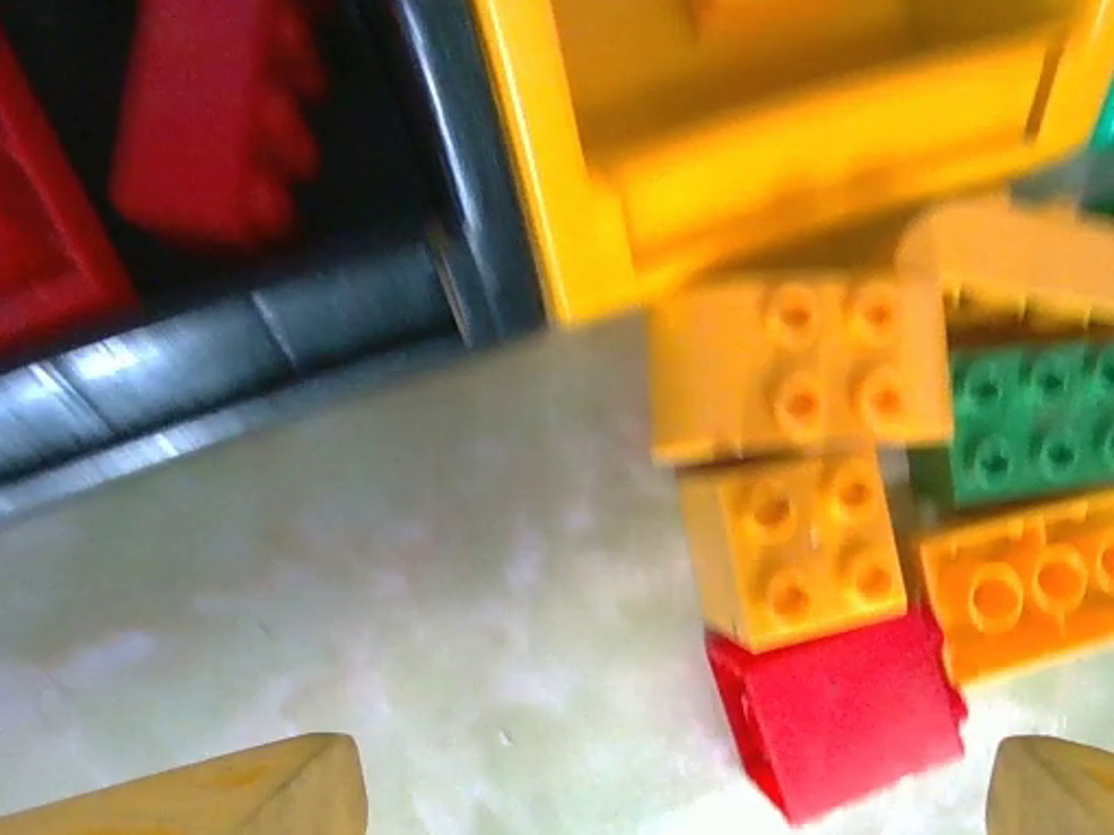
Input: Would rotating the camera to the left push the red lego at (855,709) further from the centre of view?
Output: yes
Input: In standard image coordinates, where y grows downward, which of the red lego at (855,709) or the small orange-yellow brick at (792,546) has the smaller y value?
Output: the small orange-yellow brick
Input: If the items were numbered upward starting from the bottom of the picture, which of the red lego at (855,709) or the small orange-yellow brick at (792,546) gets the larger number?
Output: the small orange-yellow brick
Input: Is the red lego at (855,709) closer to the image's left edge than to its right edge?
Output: no
